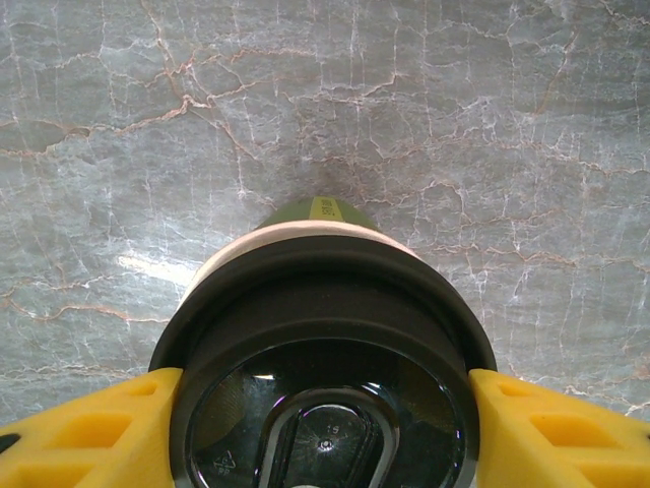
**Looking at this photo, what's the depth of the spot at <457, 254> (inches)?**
9.0 in

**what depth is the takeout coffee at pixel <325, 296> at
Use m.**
0.083 m

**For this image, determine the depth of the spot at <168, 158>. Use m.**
0.209 m

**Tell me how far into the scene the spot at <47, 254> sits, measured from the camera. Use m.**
0.223 m

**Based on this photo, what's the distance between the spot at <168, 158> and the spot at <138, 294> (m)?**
0.083 m

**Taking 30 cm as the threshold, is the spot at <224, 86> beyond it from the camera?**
No

